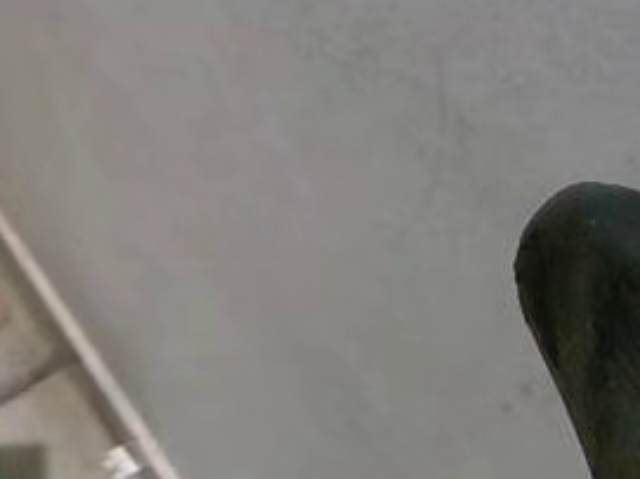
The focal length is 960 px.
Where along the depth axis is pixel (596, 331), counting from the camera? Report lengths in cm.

9.3 centimetres.

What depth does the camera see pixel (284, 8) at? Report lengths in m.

0.367 metres.

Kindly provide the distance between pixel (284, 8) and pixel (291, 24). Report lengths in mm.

7 millimetres.

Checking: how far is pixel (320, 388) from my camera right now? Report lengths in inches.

18.7 inches.

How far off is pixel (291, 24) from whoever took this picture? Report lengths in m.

0.368 metres.

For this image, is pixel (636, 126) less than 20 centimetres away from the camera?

No.

